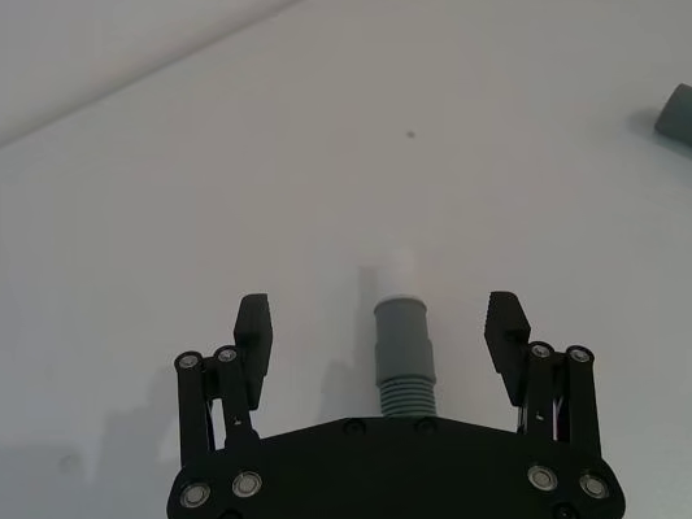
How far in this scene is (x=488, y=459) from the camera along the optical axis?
106 mm

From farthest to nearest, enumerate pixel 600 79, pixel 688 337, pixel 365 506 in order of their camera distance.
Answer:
pixel 600 79 > pixel 688 337 > pixel 365 506

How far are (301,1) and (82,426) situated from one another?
34.5 cm

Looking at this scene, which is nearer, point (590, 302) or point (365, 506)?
point (365, 506)

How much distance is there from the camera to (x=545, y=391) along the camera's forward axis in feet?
0.45

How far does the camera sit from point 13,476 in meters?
0.25

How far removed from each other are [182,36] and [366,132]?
16.3 centimetres

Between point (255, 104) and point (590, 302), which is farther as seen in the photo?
point (255, 104)

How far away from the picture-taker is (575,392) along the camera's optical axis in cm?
13.3

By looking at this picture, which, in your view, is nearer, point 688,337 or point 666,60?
point 688,337

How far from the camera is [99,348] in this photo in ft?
0.91

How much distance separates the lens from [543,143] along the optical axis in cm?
31.5

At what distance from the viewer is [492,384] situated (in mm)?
245

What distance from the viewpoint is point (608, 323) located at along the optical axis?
25.3cm

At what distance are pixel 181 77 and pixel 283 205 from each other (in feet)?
0.49

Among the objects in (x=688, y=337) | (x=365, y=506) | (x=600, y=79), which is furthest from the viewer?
(x=600, y=79)

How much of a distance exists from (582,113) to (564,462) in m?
0.28

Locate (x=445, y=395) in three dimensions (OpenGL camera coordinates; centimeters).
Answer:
(4.7, -6.4, -24.2)

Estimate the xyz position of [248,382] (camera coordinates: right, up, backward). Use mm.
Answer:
(-28, -35, -150)

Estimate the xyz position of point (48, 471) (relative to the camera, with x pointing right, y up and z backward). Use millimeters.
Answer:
(-142, -102, -252)

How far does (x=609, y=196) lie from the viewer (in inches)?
11.38

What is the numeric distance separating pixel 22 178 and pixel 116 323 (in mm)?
135

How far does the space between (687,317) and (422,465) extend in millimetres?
210
